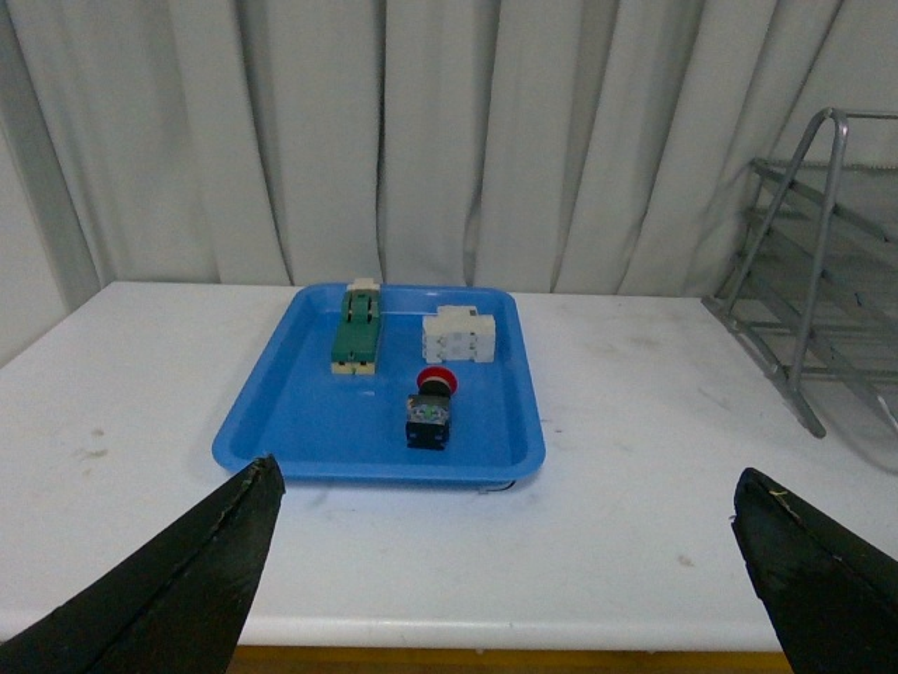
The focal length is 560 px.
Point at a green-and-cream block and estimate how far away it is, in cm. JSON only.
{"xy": [355, 329], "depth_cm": 60.3}
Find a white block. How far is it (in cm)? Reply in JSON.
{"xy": [459, 337], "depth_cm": 58.9}
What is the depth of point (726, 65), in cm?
57.2
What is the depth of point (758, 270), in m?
0.64
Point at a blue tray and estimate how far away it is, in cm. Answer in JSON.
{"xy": [295, 409], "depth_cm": 52.6}
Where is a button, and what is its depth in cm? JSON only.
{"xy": [430, 409], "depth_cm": 47.5}
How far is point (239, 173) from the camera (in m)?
0.64
